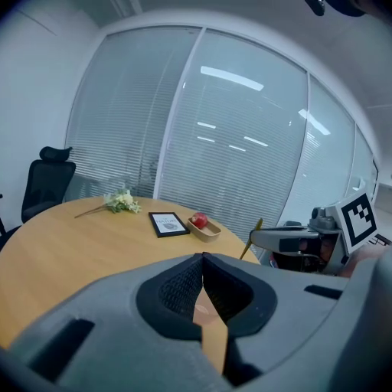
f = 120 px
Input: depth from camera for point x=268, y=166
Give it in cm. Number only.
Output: 78.2
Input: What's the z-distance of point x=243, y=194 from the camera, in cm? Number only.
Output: 83.8
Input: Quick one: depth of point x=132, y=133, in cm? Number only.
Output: 72.4
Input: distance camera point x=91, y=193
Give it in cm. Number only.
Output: 83.2
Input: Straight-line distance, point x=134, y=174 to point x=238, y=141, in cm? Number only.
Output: 78.8
